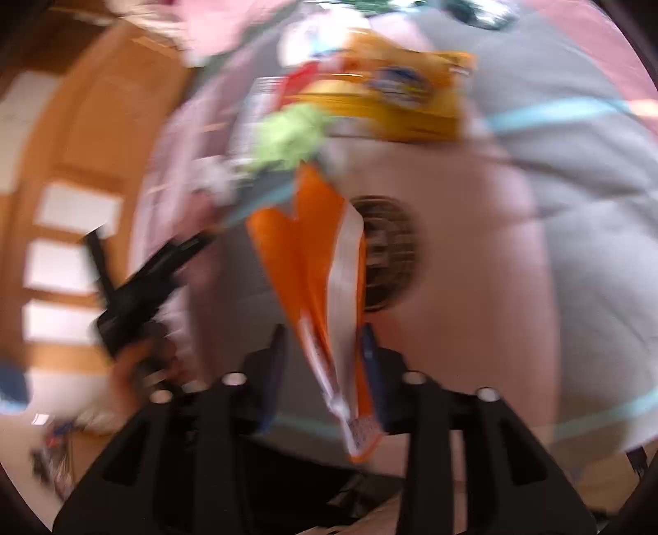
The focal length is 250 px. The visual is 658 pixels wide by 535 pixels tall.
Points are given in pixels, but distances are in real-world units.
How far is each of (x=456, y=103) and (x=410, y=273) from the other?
10.7 cm

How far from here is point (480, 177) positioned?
0.415ft

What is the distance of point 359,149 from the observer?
180 millimetres

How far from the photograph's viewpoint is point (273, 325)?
207 mm

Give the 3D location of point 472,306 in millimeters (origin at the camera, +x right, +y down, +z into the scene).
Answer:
(82, 22, 124)

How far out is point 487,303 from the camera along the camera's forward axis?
11.9cm

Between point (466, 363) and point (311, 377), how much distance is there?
0.11 m

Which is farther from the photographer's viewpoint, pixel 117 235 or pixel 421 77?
pixel 117 235

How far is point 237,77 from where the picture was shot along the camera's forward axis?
348 millimetres

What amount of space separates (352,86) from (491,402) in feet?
0.56

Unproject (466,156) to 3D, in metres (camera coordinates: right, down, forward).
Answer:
(0.090, -0.071, 0.132)

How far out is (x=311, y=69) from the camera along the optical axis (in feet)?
0.66

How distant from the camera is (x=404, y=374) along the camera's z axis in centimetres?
8.2

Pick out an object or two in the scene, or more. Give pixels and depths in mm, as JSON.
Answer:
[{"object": "white strip", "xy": [343, 288], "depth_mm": 118}, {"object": "yellow snack bag", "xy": [394, 95], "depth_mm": 117}]

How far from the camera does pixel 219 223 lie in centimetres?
27.8

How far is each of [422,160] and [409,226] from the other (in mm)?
48

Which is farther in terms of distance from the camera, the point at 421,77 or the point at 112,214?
the point at 112,214

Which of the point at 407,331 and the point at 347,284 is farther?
the point at 407,331
